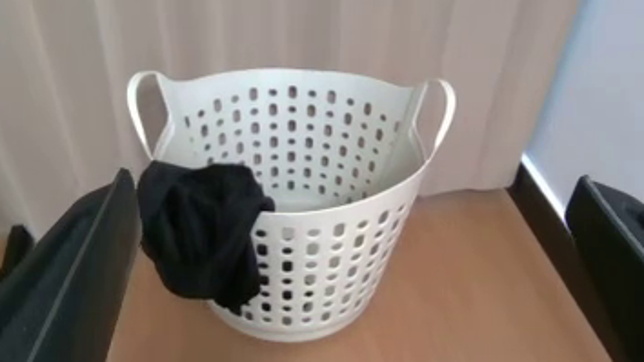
Which is nearest the camera out of the spot at (404, 130) and the spot at (370, 206)?

It looks like the spot at (370, 206) is nearer.

What's the distance to the spot at (44, 210) from the camera position?

It's roughly 109.1 cm from the lens.

Tell me the distance from the viewpoint to the spot at (44, 124).

102.1 cm from the camera.

Please compute the straight-line distance between the spot at (310, 224) and the spot at (44, 124).

roughly 55.4 cm

the spot at (310, 224) vs the spot at (291, 324), which is further away

The spot at (291, 324), it's more distant.

